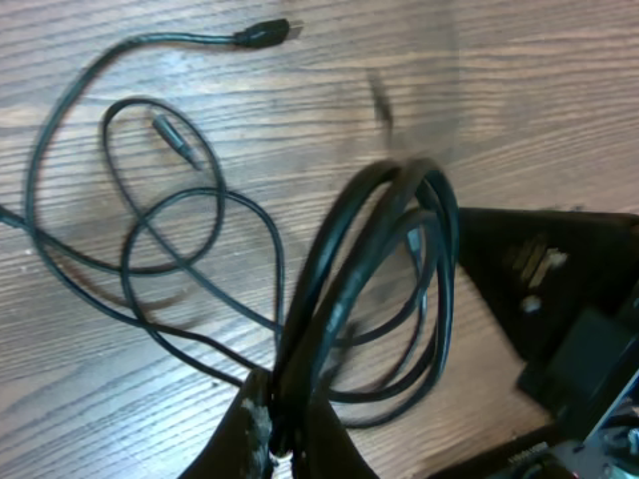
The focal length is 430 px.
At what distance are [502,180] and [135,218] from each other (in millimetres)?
295

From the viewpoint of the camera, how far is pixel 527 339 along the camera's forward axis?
0.595ft

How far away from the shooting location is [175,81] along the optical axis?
0.876 feet

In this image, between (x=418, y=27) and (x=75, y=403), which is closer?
(x=75, y=403)

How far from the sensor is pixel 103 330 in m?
0.276

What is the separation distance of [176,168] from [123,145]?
0.035 meters

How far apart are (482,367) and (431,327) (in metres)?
0.074

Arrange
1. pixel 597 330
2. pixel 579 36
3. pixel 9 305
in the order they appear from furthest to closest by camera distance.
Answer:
1. pixel 579 36
2. pixel 9 305
3. pixel 597 330

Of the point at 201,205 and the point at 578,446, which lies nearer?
the point at 201,205

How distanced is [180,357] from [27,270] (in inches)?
4.45

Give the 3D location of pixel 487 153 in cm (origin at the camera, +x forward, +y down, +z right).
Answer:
(36.7, -7.1, 13.8)

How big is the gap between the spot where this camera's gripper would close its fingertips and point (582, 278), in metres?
0.128

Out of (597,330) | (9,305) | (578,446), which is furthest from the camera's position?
(578,446)

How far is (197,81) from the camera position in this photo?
27.2cm

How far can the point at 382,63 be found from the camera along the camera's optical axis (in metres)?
0.318

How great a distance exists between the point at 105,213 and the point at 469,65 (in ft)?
0.952

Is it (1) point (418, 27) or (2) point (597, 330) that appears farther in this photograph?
(1) point (418, 27)

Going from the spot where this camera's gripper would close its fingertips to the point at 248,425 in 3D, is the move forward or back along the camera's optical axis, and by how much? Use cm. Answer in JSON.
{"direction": "back", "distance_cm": 2.8}

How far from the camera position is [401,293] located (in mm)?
358

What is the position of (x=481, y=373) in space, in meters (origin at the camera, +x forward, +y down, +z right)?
(0.406, 0.123, 0.148)

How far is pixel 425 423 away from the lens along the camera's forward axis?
0.392m

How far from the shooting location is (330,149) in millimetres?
314

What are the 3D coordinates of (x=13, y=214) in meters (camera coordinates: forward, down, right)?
(0.245, -0.015, -0.183)

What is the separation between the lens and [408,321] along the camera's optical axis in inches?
14.42

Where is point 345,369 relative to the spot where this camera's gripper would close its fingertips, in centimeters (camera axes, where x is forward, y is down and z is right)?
(25.6, 7.1, 2.8)

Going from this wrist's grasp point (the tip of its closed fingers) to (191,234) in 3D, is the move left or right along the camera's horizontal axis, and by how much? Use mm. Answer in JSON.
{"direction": "left", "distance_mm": 79}

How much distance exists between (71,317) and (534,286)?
26.3 cm
